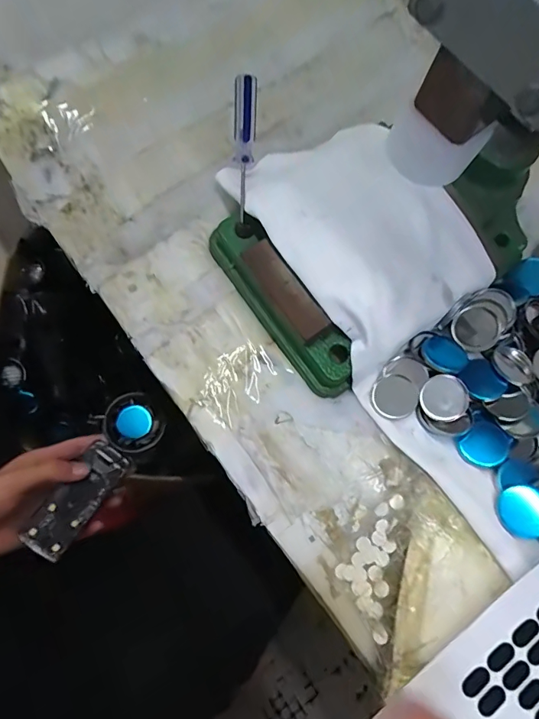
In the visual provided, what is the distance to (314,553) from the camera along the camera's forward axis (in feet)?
0.915

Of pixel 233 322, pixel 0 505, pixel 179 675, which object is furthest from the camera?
pixel 179 675

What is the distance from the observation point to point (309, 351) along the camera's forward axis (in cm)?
29.2

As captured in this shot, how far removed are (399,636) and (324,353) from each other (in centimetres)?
17.8

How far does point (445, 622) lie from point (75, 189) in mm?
386

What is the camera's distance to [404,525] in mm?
272

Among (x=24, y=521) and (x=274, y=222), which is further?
(x=24, y=521)

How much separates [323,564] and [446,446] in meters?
0.113

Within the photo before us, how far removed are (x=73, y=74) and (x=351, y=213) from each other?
0.891 feet

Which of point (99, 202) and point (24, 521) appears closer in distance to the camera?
point (99, 202)

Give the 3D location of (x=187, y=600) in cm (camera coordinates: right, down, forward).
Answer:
(-8.0, 23.4, 41.8)

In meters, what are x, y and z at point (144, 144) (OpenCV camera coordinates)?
(-0.099, -0.170, 0.337)

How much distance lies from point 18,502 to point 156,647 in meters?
0.186

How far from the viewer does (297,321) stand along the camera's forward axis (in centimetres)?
29.0

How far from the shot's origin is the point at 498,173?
1.051 feet

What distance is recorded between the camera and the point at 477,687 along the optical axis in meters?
0.242

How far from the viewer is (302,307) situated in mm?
289

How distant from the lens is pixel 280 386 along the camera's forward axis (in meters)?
0.309

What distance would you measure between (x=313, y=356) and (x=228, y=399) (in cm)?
6.8

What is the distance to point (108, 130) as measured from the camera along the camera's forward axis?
0.348 metres

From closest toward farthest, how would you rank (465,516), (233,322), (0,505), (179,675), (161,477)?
(465,516)
(233,322)
(0,505)
(179,675)
(161,477)

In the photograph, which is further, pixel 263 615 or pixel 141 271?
pixel 263 615

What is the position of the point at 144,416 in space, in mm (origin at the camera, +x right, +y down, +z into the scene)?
(-119, 54, 406)
